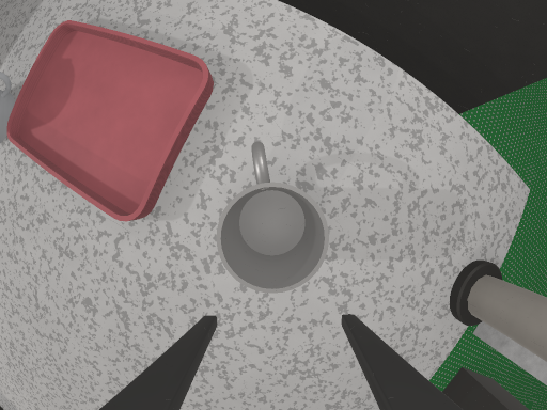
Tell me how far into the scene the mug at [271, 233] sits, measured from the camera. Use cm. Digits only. 27.8
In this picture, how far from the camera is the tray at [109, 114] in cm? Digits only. 27.3
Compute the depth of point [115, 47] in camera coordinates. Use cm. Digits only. 26.9
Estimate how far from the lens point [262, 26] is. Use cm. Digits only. 27.4
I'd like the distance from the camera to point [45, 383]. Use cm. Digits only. 28.8
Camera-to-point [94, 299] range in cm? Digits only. 28.3
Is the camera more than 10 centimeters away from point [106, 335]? Yes.
